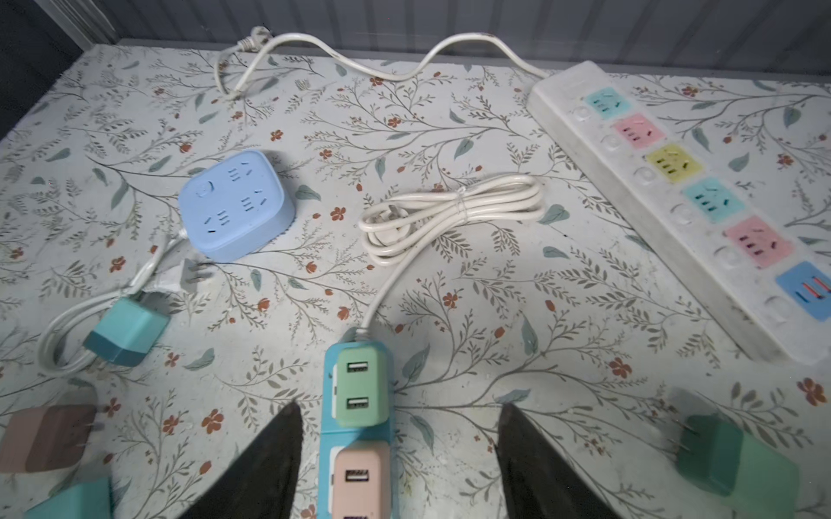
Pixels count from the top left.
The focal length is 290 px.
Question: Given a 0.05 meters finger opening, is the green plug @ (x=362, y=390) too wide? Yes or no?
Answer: No.

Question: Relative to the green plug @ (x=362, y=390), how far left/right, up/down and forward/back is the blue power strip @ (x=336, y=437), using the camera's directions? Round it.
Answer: 0.02 meters to the left, 0.04 meters down, 0.03 meters forward.

